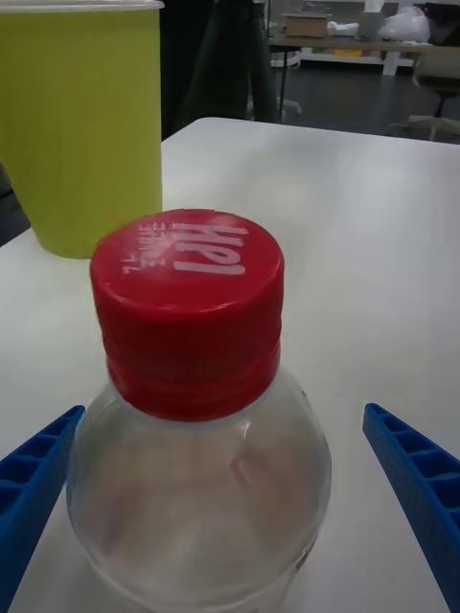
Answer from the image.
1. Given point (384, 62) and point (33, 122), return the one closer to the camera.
Point (33, 122)
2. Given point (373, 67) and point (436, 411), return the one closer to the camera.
Point (436, 411)
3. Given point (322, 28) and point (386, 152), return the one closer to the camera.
Point (386, 152)
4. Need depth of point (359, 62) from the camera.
Approximately 16.8 ft
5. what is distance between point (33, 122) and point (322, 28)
Approximately 8.5 ft
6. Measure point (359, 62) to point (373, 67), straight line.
Approximately 0.6 ft
